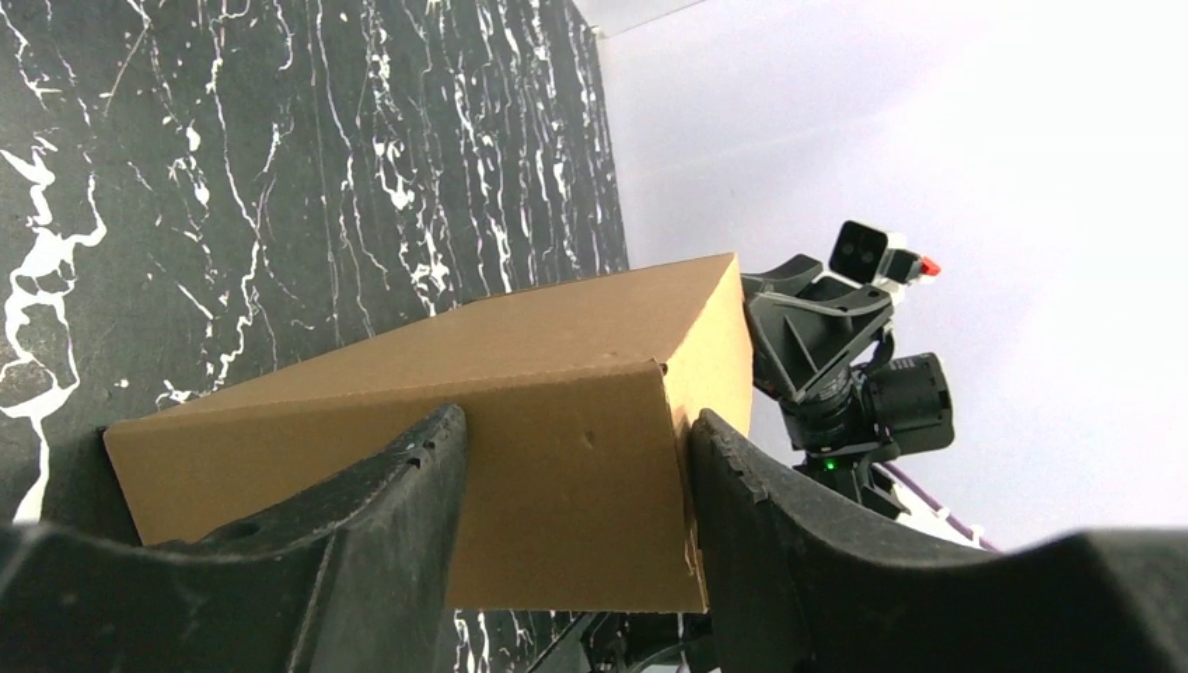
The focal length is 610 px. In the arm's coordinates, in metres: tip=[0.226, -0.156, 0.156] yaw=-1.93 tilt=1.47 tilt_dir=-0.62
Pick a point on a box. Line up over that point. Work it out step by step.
Box: at (583, 365)
Going straight down, the gripper lands at: (143, 460)
Gap right in the image ≈ -0.017 m, ignoring height (the point only appears right of the landing spot because of the viewpoint)
Gap up in the image ≈ 0.005 m
Image right, in the arm's axes = (cos(yaw), sin(yaw)) = (cos(-1.93), sin(-1.93)) = (-0.352, -0.936)
Image up, in the arm's axes = (-sin(yaw), cos(yaw)) = (0.936, -0.352)
Move = gap right × image right + gap up × image up = -0.017 × (-0.352, -0.936) + 0.005 × (0.936, -0.352) = (0.011, 0.014) m
Target = tip + move = (0.226, -0.156) + (0.011, 0.014) = (0.237, -0.142) m
Length of the move = √(0.011² + 0.014²) = 0.018 m
Already lined up (within 0.02 m)? 0.018 < 0.02, so yes
